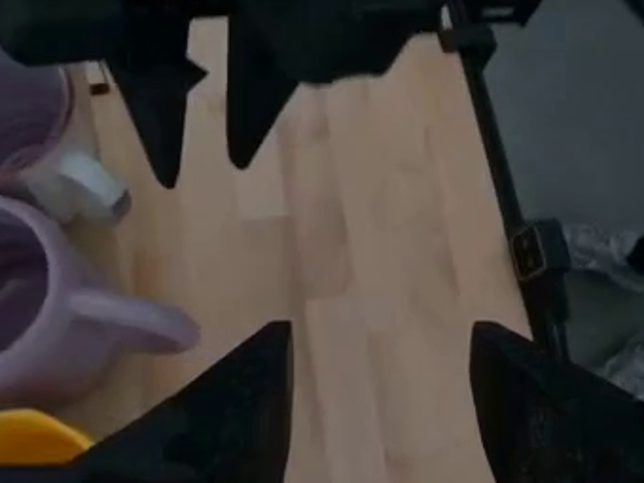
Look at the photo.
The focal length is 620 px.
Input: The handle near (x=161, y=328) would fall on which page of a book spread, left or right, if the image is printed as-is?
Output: Left
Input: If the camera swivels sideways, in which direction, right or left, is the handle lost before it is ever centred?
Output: Right
